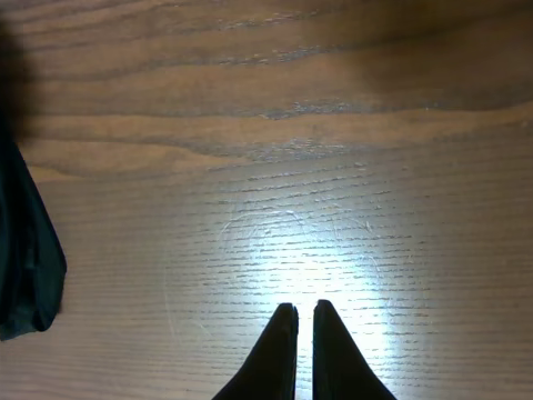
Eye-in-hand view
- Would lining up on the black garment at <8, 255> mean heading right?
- no
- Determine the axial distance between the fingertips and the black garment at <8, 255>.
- 0.11 metres
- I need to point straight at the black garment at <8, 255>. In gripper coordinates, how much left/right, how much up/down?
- left 0.19 metres / down 0.05 metres
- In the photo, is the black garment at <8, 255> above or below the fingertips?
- above
